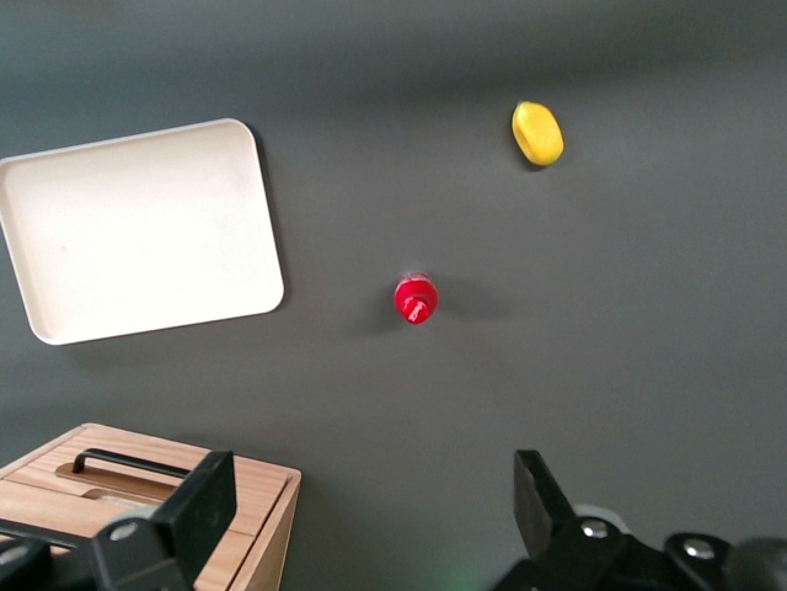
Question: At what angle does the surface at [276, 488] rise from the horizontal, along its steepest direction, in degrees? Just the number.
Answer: 89

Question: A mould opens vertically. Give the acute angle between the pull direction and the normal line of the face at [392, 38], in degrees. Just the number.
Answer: 0

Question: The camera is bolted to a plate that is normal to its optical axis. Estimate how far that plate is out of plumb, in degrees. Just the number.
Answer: 82

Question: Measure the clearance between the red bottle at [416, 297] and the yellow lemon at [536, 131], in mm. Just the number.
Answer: 198

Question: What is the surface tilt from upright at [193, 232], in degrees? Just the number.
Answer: 90

